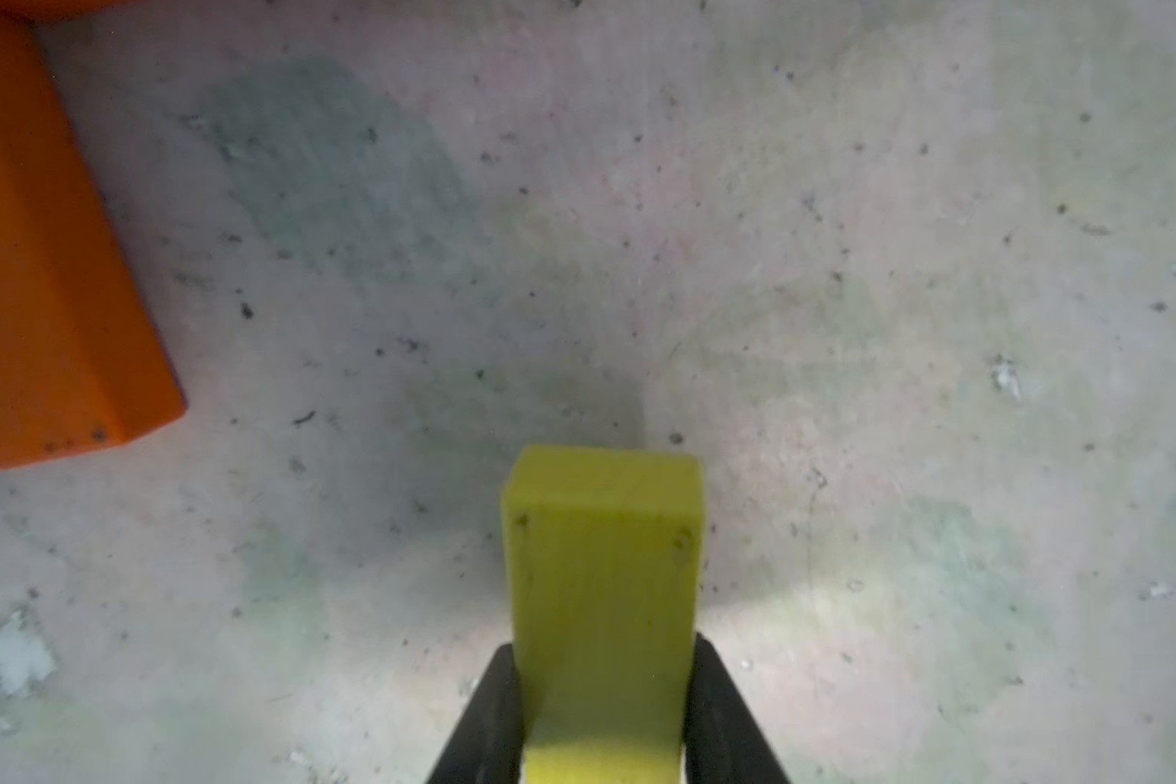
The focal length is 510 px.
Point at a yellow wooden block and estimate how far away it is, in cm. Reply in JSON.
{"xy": [610, 595], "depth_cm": 7.4}
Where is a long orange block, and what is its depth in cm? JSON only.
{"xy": [16, 312], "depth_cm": 7.6}
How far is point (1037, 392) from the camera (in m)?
0.090
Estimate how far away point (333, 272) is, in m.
0.086
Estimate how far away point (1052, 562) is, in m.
0.099
